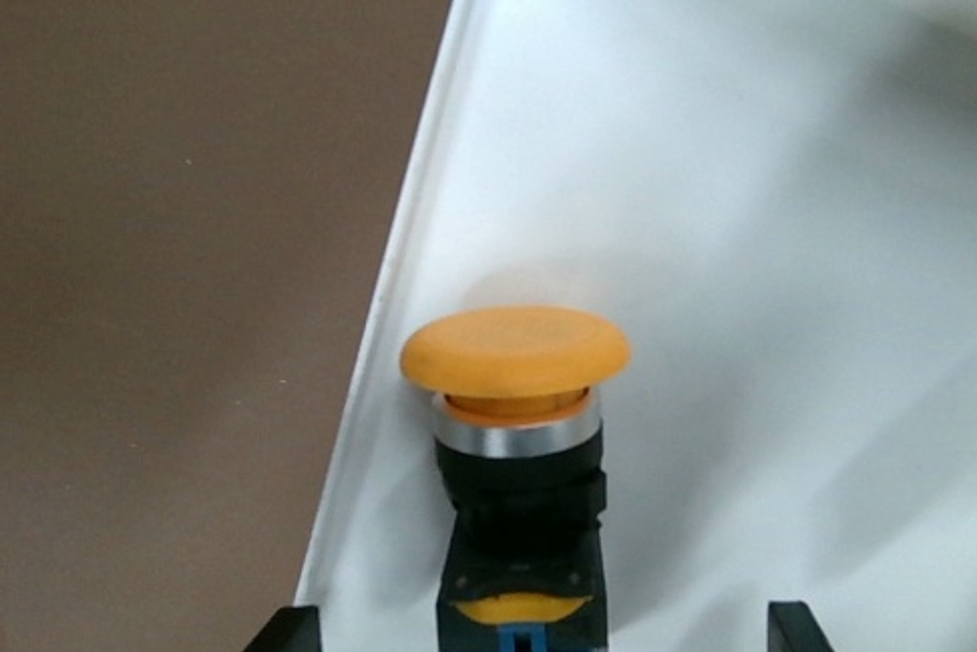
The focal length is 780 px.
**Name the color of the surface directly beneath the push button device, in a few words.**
White

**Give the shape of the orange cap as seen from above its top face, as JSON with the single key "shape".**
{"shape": "round"}

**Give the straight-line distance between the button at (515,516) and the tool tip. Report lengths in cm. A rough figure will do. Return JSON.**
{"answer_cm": 4}

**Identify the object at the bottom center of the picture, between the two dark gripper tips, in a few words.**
A mushroom-head push button switch

